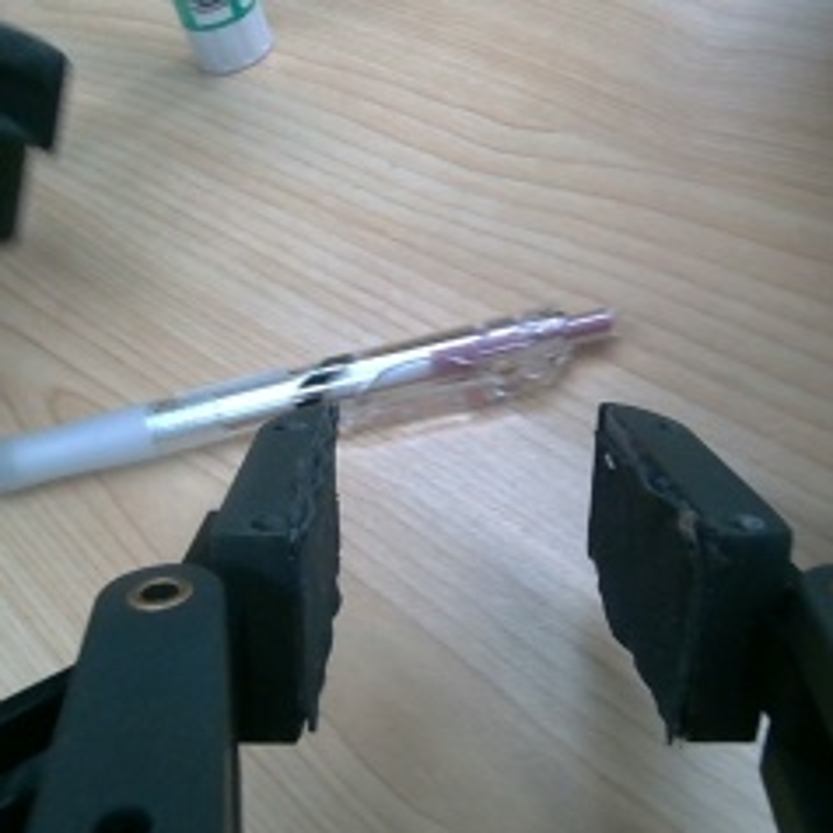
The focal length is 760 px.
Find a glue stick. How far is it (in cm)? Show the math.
Location: (222, 36)
Endpoints: (190, 36), (271, 36)
Span in pixels = 271 - 190 = 81 px
Physical span ≈ 2.4 cm
Distance from the camera = focal length × physical span / span in pixels = 760 × 2.4 / 81 = 22.5 cm
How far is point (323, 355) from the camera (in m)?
0.167
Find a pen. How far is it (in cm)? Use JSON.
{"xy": [470, 365], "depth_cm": 15.6}
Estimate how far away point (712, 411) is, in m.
0.142
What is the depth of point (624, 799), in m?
0.110
